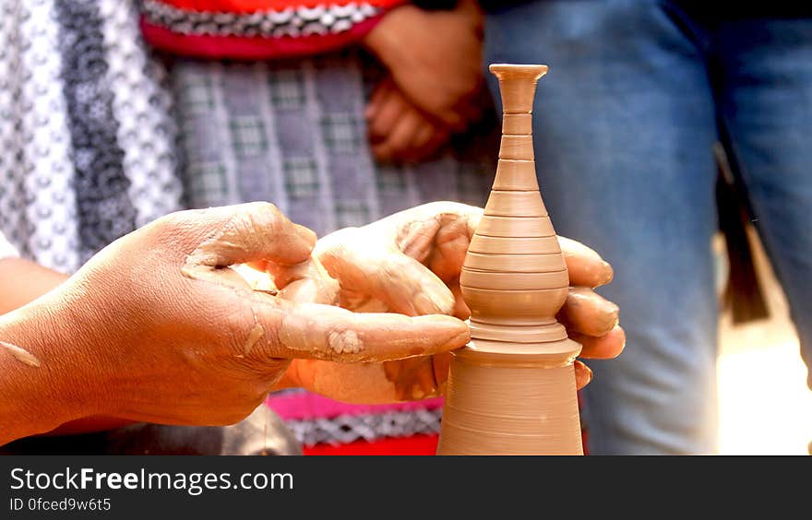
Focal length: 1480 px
1. How far is the clay vase at 515,308 to the point at 624,18? (Unit: m) Number only.
0.236
2. Which is the far one, the point at 46,313 or the point at 9,265?
point at 9,265
3. camera to the clay vase at 515,308 distance pls
(Unit: m) Number only.
0.627
4. Say the depth of the point at 638,145. (Unit: m) Number only.
0.800
